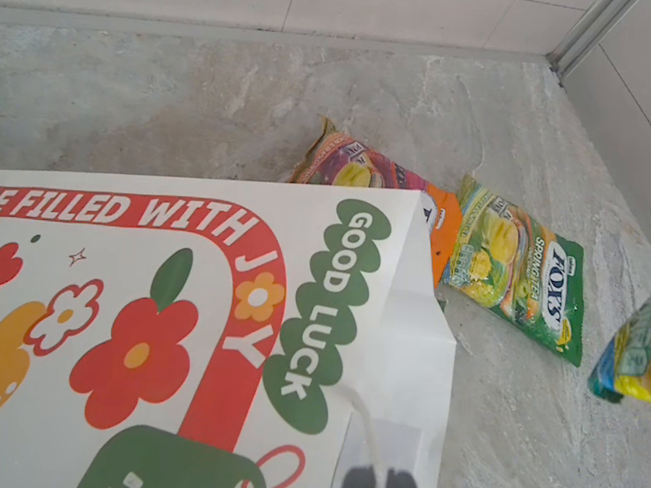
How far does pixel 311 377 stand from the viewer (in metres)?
0.186

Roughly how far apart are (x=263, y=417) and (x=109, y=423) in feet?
0.173

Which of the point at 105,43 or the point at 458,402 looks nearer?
the point at 458,402

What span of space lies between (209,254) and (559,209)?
0.503m

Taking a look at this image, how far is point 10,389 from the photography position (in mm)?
215

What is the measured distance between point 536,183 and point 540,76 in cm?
19.5

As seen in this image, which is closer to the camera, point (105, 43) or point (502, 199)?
point (105, 43)

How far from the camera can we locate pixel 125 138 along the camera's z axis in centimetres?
46.5

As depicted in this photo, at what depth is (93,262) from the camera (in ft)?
0.820

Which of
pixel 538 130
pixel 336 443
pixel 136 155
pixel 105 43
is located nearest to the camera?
pixel 336 443

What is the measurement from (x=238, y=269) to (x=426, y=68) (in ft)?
1.641

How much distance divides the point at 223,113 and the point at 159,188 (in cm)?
25.4

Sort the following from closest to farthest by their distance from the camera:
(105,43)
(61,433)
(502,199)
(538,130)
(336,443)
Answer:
(336,443)
(61,433)
(105,43)
(502,199)
(538,130)

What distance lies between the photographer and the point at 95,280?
242 mm

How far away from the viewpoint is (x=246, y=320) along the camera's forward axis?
8.13 inches

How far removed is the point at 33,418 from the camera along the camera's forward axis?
20.2 centimetres

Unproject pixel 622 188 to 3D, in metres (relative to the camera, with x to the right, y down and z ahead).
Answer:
(0.423, -0.075, 0.726)

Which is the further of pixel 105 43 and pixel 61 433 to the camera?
pixel 105 43

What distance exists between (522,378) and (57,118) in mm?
454

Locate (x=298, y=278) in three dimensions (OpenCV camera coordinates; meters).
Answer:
(-0.010, 0.011, 0.214)

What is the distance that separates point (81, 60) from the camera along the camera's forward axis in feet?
1.584

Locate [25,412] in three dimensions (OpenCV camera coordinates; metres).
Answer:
(-0.103, 0.053, 0.205)

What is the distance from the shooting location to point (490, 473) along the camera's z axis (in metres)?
0.447
